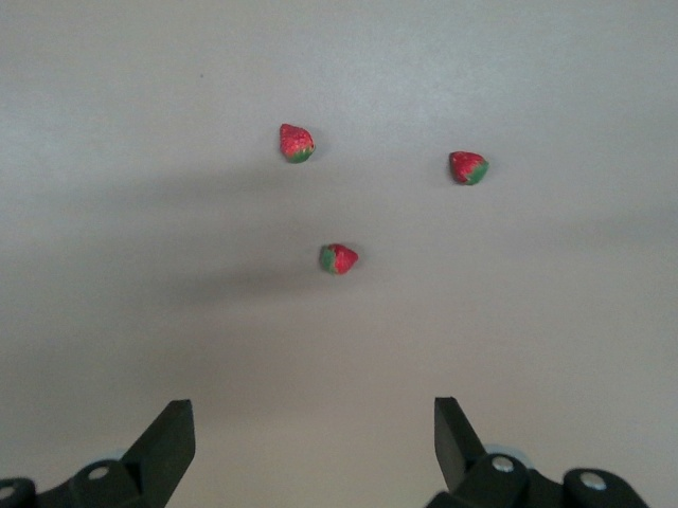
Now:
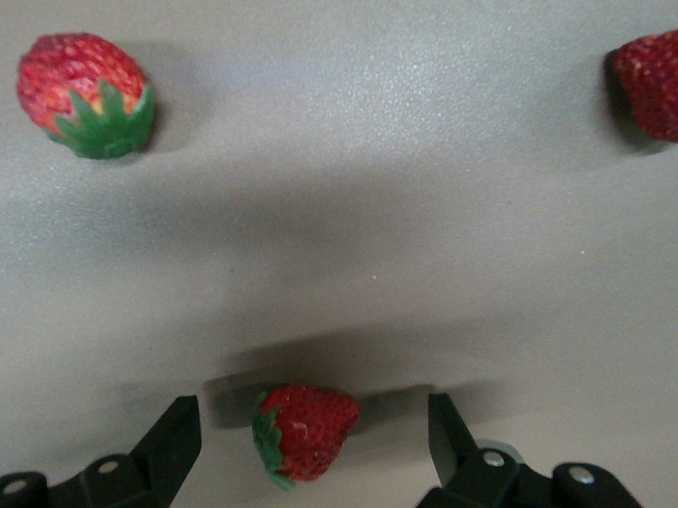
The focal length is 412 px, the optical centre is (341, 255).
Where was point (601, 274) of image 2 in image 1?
[444, 221]
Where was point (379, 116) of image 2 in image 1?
[381, 161]
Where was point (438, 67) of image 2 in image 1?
[400, 150]
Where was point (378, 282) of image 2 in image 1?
[373, 213]
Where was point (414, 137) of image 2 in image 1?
[391, 169]
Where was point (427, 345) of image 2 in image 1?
[385, 237]
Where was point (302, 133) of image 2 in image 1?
[357, 163]
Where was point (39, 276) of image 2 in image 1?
[262, 195]
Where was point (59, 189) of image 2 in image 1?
[276, 168]
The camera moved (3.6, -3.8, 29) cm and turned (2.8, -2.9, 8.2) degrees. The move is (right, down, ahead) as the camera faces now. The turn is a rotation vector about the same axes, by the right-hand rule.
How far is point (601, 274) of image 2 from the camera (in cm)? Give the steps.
Match in image 1: (444, 221)
Lens distortion: small
Without the rotation = (444, 221) rotated by (-2.8, 2.9, -8.2) degrees = (461, 225)
Parallax in x = 461 - 601 = -140 px
Pixels from centre = 461 - 341 = 120 px
Depth = (focal length * move right - pixels from centre * move ahead) / parallax = (412 * 3.6 - 120 * 29) / (-140) = (1483.2 - 3480) / (-140) = -1996.8 / (-140) = 14.3 cm
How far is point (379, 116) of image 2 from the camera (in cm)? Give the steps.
Match in image 1: (381, 161)
Lens distortion: small
Without the rotation = (381, 161) rotated by (-2.8, 2.9, -8.2) degrees = (389, 175)
Parallax in y = 175 - 116 = 59 px
Pixels from centre = 175 - 255 = -80 px
Depth = (focal length * move down - pixels from centre * move ahead) / parallax = (412 * (-3.8) - (-80) * 29) / 59 = (-1565.6 - (-2320)) / 59 = 754.4 / 59 = 12.8 cm
